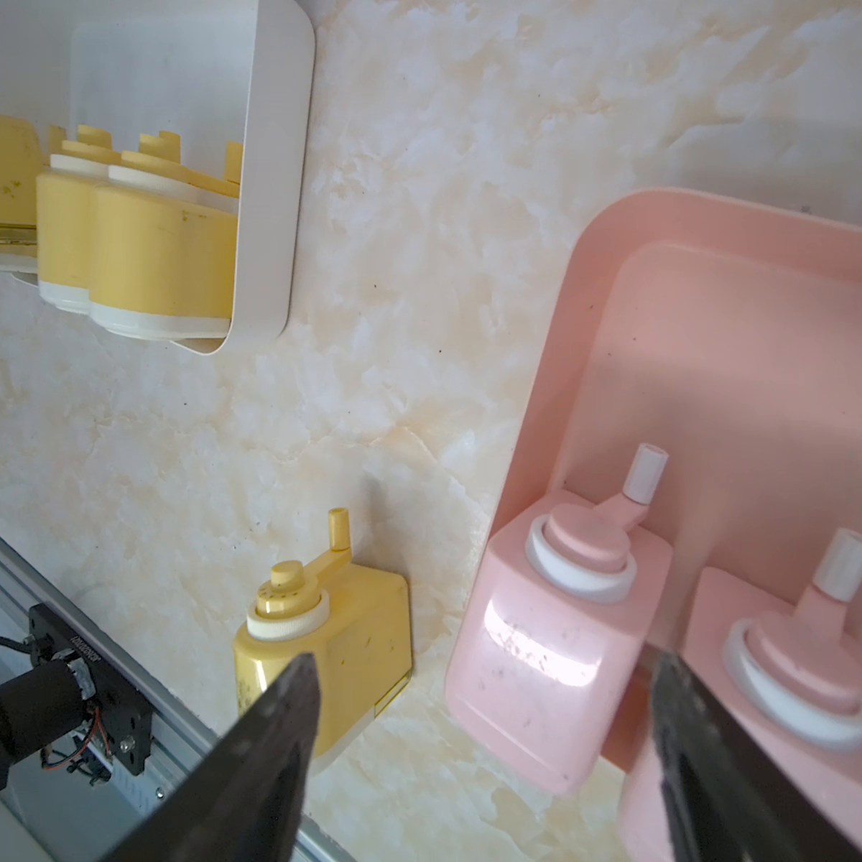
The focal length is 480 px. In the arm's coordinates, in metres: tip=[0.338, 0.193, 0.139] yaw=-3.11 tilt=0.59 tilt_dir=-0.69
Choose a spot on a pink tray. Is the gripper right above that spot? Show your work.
Pink tray: at (854, 371)
Going straight down, the gripper lands at: (566, 584)
Gap right in the picture ≈ 0.078 m
Gap up in the picture ≈ 0.059 m
Picture right, in the arm's axes = (cos(yaw), sin(yaw)) = (cos(-3.11), sin(-3.11)) = (-1.000, -0.032)
Picture up, in the arm's axes = (-sin(yaw), cos(yaw)) = (0.032, -1.000)
Move = gap right · picture right + gap up · picture up = 0.078 · (-1.000, -0.032) + 0.059 · (0.032, -1.000) = (-0.076, -0.061) m
Target = tip + move = (0.338, 0.193) + (-0.076, -0.061) = (0.262, 0.132) m
Distance to move = √((-0.076)² + (-0.061)²) = 0.097 m
Lined up (within 0.02 m)? 0.097 ≥ 0.02, so no
